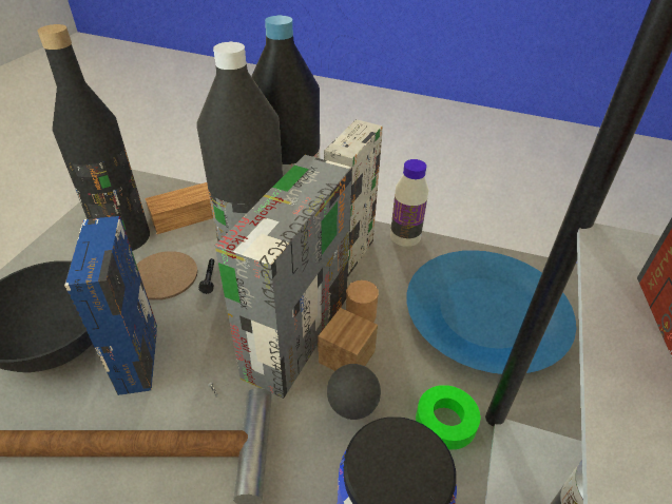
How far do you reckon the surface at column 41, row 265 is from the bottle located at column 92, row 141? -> 0.16 meters
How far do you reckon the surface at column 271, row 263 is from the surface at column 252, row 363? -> 0.16 meters
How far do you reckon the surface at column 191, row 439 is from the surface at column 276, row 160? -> 0.30 meters
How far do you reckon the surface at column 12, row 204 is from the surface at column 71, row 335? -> 2.03 meters
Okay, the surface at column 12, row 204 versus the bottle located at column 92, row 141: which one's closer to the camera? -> The bottle located at column 92, row 141
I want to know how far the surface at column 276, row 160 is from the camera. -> 0.56 meters
